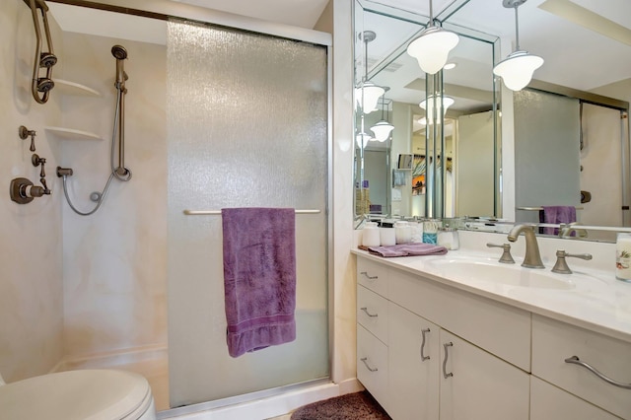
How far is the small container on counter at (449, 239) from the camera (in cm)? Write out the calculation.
Endpoints: (448, 227), (448, 250)
True span ~ 12.3 cm
Span in the image = 250 - 227 = 23 px
Focal length ~ 270 px
Distance from the camera = focal length * true span / span in the image = 270 * 12.3 / 23 = 144.4 cm
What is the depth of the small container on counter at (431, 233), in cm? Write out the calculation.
Endpoints: (431, 219), (429, 243)
True span ~ 14.1 cm
Span in the image = sqrt((431 - 429)**2 + (243 - 219)**2) = 24 px
Distance from the camera = focal length * true span / span in the image = 270 * 14.1 / 24 = 158.6 cm
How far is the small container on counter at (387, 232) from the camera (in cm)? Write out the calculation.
Endpoints: (386, 221), (387, 246)
True span ~ 13.3 cm
Span in the image = sqrt((387 - 386)**2 + (246 - 221)**2) = 25 px
Distance from the camera = focal length * true span / span in the image = 270 * 13.3 / 25 = 143.6 cm
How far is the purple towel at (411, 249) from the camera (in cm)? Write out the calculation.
Endpoints: (369, 252), (446, 248)
True span ~ 37.4 cm
Span in the image = sqrt((446 - 369)**2 + (252 - 248)**2) = 77 px
Distance from the camera = focal length * true span / span in the image = 270 * 37.4 / 77 = 131.1 cm
